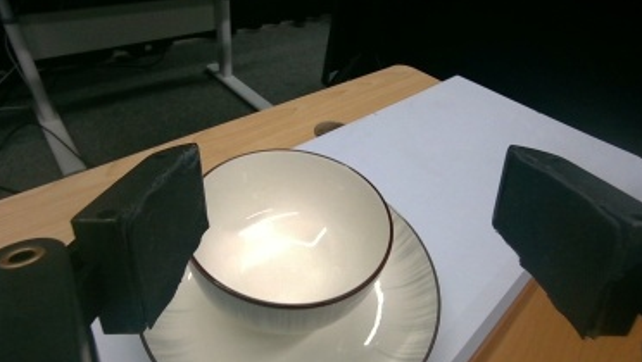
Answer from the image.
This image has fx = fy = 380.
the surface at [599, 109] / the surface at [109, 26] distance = 61 in
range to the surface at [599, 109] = 25 in
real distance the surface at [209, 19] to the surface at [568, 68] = 57 in
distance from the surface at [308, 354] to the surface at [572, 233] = 7 in
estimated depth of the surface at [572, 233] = 3 in
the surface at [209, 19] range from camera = 65 in
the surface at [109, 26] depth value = 55 in
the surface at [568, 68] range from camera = 27 in
